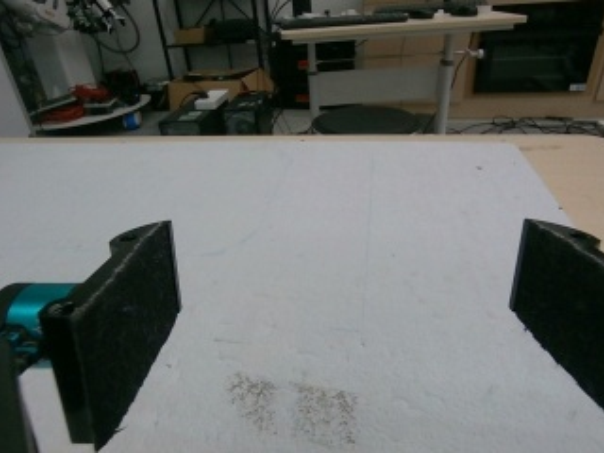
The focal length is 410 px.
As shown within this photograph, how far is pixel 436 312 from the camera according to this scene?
208 mm

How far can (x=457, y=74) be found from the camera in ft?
8.326

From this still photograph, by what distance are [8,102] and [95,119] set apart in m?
0.532

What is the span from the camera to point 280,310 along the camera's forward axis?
21.7cm

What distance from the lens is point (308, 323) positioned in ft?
0.677

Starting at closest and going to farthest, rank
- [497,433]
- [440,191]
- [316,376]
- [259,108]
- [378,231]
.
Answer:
1. [497,433]
2. [316,376]
3. [378,231]
4. [440,191]
5. [259,108]

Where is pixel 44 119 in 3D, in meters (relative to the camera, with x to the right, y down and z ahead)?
(-1.688, -0.700, 2.670)

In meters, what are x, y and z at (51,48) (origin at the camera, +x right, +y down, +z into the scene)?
(-1.651, -1.180, 2.687)

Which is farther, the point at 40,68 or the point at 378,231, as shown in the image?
the point at 40,68

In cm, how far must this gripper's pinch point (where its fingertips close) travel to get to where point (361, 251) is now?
14.8

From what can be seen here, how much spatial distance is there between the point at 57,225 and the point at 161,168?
114 millimetres

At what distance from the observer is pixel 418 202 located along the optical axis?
30.9 cm

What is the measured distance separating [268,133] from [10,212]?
1.708 m

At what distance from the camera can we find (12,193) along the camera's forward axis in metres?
0.373

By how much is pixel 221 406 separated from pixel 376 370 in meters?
0.067

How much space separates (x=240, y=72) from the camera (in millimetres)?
2745

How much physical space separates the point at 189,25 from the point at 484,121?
2334 mm

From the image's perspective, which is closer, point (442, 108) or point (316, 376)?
point (316, 376)

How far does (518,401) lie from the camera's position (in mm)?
163

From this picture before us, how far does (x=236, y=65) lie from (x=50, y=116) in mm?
1353

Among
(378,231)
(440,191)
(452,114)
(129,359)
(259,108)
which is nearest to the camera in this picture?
(129,359)

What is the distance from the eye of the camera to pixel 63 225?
1.029 ft

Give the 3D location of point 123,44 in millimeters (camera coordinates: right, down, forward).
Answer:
(-1351, -1383, 3092)

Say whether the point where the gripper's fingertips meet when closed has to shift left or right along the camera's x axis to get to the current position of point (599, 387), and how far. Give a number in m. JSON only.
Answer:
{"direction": "right", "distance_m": 0.048}

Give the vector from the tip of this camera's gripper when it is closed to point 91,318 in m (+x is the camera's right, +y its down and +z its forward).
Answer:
(-0.041, 0.008, -0.049)

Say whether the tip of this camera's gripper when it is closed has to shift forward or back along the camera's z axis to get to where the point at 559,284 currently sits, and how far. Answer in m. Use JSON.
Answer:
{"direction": "back", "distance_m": 0.025}

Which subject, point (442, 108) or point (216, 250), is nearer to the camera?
point (216, 250)
